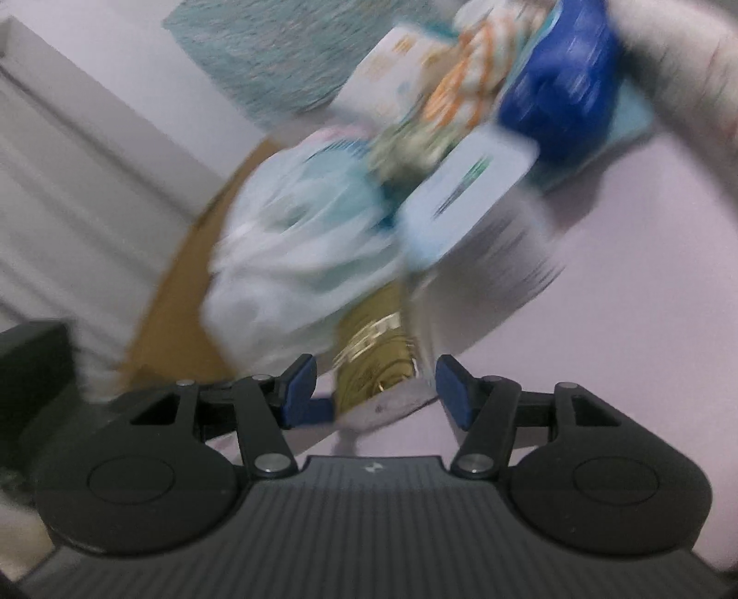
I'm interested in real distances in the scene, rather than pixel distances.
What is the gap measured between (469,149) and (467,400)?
0.377 ft

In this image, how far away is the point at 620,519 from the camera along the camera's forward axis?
0.035 m

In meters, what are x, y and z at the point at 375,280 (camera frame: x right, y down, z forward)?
(0.002, -0.004, 0.206)

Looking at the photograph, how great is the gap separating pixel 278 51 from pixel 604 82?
1987 mm

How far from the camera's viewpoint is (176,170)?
156.4 cm

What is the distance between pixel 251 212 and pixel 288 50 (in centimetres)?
182.6

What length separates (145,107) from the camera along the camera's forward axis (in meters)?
1.345

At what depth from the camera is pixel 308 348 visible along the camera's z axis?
234 mm

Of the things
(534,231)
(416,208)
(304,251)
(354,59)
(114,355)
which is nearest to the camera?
(534,231)

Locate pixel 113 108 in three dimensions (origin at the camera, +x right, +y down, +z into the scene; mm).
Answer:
(-1384, -963, 1262)

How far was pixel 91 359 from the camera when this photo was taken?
111.0 centimetres

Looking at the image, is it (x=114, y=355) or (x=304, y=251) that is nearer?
(x=304, y=251)

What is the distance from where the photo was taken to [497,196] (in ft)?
0.383

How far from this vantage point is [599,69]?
108 mm

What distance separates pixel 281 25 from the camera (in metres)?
1.419

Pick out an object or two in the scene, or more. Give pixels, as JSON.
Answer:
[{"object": "gold pack", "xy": [374, 364]}]

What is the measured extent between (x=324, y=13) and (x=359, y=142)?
68.56 inches

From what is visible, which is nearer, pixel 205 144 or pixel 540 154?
pixel 540 154
